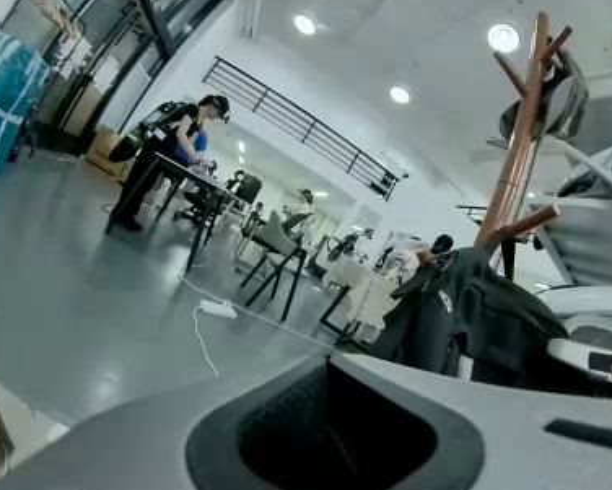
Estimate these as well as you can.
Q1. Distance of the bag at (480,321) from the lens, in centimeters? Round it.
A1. It's roughly 24 cm from the lens.

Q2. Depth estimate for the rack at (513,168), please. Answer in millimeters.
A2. About 282 mm.

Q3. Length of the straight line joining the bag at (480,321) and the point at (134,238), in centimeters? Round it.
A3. I'd say 239 cm.

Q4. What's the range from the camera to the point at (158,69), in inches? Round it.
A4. 151 in from the camera.

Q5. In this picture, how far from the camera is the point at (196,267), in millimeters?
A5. Depth: 2111 mm.

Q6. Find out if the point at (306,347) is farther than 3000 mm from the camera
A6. No

